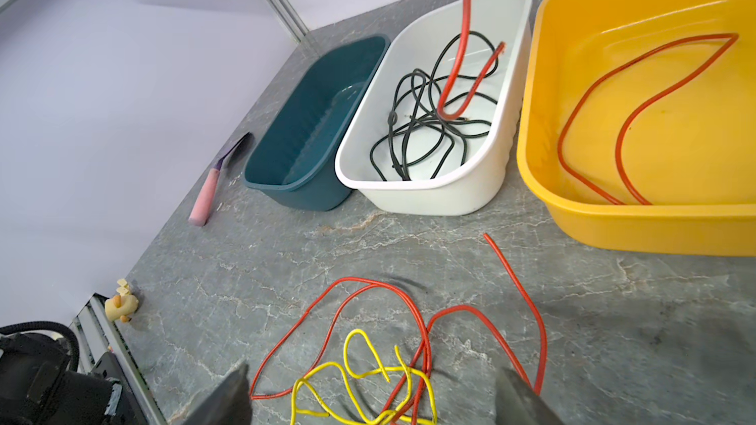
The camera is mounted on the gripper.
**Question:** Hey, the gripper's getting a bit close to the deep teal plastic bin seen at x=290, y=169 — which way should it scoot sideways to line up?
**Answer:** Left.

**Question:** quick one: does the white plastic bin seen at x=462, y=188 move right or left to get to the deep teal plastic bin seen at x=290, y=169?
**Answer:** Left.

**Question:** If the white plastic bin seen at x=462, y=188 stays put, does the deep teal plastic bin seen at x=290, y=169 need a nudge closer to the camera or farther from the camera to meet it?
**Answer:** Closer.

